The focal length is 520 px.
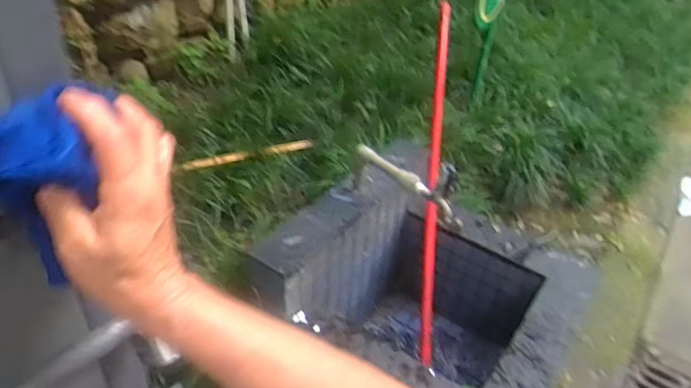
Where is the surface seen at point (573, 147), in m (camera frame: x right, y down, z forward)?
(0.920, -0.187, 2.116)

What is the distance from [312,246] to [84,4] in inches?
51.53

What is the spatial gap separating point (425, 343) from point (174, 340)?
1163 mm

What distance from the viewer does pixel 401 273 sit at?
158.4 centimetres

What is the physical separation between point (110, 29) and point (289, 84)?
668mm

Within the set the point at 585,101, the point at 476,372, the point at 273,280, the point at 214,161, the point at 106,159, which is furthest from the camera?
the point at 585,101

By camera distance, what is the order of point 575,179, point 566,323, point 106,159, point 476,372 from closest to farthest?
point 106,159, point 566,323, point 476,372, point 575,179

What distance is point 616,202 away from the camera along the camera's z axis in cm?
217.9

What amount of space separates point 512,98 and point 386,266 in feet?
3.648

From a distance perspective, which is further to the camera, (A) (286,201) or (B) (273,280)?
(A) (286,201)

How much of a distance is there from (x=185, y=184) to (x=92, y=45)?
2.470 feet

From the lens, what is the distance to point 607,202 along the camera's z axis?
216.6 cm

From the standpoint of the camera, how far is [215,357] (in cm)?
31.4

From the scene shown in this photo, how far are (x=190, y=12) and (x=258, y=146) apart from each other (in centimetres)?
87.5

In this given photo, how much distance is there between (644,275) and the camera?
187.6 cm

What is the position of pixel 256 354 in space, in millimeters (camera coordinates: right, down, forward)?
(-54, 97, 318)

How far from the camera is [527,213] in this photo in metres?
2.006

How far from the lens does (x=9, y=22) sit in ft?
0.906

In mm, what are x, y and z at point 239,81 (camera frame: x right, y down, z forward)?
(-383, -407, 1896)

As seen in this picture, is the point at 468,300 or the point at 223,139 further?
the point at 223,139

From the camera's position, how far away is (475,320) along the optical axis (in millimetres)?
1483

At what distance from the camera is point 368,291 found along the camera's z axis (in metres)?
1.498

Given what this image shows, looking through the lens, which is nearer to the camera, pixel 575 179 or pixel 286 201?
pixel 286 201
